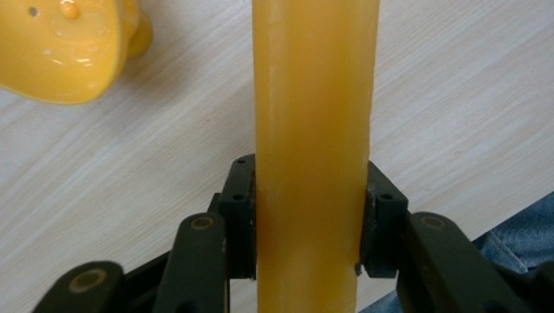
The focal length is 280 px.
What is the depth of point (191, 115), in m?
0.173
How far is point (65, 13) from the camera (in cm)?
13.3
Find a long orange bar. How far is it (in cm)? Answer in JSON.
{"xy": [314, 34], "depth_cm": 6.7}
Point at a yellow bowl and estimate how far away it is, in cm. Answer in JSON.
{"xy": [69, 39], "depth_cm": 13.5}
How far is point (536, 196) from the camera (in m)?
0.207
